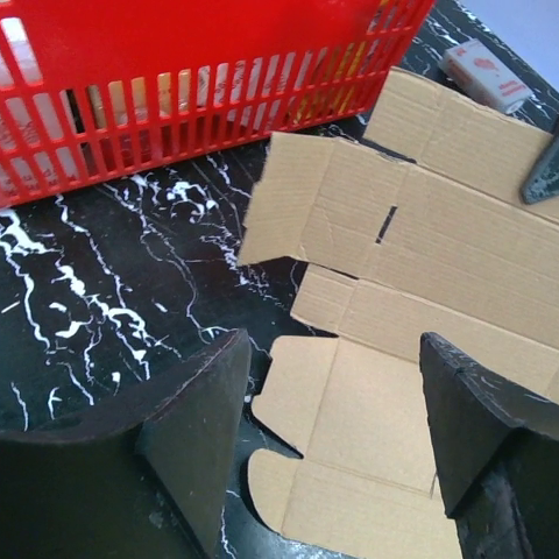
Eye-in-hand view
**Question:** To grab the cardboard at [410, 224], do I steer left or right?
1: right 2: left
**Answer:** 1

**Question:** Along the approach direction, how far is the cardboard at [410, 224] past the fingertips?
1: 49.2 cm 2: 33.0 cm 3: 22.2 cm 4: 14.9 cm
**Answer:** 4

